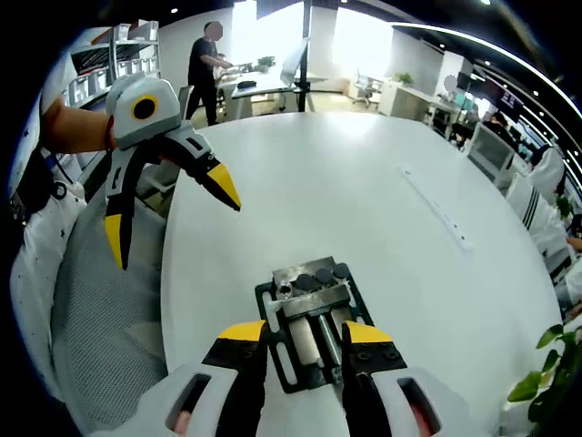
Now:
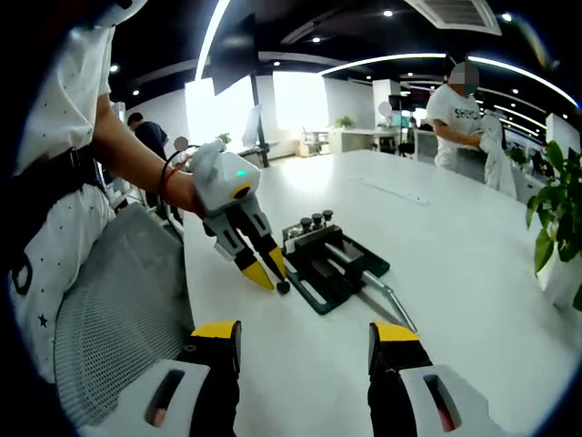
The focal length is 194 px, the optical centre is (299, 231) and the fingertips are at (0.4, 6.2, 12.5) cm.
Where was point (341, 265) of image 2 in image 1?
[323, 356]
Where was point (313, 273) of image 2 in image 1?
[292, 347]
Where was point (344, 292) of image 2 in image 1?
[316, 383]
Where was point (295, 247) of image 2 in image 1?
[278, 317]
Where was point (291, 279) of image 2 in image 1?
[269, 339]
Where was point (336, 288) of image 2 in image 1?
[310, 374]
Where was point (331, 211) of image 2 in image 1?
[346, 269]
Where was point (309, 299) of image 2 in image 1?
[280, 370]
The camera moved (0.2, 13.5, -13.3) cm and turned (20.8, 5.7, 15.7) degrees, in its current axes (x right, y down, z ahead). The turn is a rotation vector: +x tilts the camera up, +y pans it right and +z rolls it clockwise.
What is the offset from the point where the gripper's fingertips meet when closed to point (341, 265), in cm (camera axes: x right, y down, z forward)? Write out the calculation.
Same point in image 1: (323, 356)
Lens distortion: too large to triangulate
Depth by eye ≈ 26.3 cm
Right of the camera ≈ 5.8 cm
Down from the camera ≈ 4.8 cm
From the fingertips = (right, down, depth) - fingertips = (5.8, 4.8, 26.3) - (0.4, 6.2, 12.5) = (5.4, -1.4, 13.8) cm
Between the fingers? no
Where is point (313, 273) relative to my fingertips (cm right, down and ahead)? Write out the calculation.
Same point in image 1: (292, 347)
Lens distortion: too large to triangulate
Depth by eye ≈ 26.9 cm
Right of the camera ≈ 1.9 cm
Down from the camera ≈ 6.0 cm
From the fingertips = (right, down, depth) - fingertips = (1.9, 6.0, 26.9) - (0.4, 6.2, 12.5) = (1.5, -0.2, 14.4) cm
Between the fingers? no
